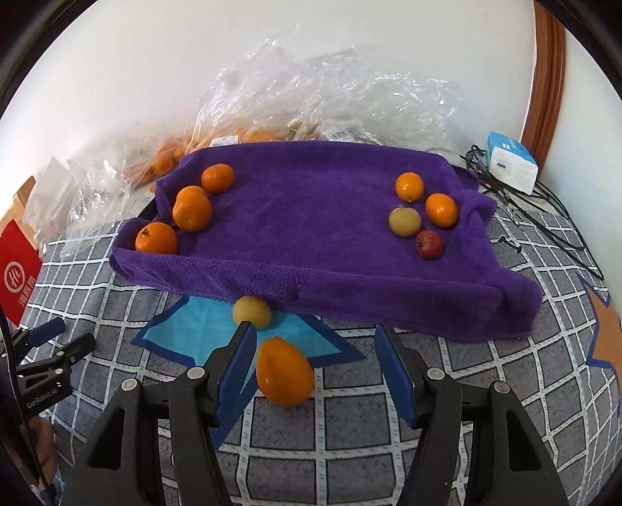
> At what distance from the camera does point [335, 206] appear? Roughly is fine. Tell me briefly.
The estimated depth of point [335, 206] from the camera is 23 cm.
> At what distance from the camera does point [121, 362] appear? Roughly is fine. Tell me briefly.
The estimated depth of point [121, 362] from the camera is 13 cm.
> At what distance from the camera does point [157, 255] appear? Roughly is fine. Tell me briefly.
The estimated depth of point [157, 255] from the camera is 15 cm.
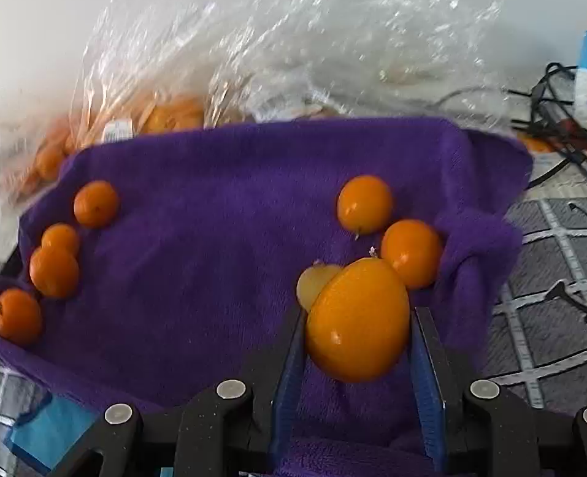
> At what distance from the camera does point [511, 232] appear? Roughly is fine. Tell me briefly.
The estimated depth of point [511, 232] from the camera is 14 cm.
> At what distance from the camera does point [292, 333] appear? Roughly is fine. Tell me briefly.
The estimated depth of point [292, 333] from the camera is 10 cm.
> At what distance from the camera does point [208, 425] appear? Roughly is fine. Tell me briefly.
The estimated depth of point [208, 425] from the camera is 7 cm.
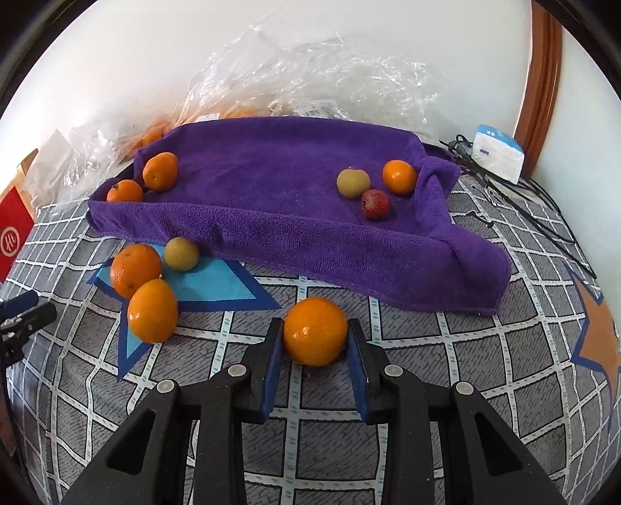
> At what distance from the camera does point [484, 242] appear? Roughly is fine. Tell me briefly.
The estimated depth of point [484, 242] from the camera is 12 cm.
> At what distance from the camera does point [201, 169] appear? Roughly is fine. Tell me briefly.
The estimated depth of point [201, 169] from the camera is 23 cm.
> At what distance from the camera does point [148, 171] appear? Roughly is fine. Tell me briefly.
The estimated depth of point [148, 171] from the camera is 19 cm.
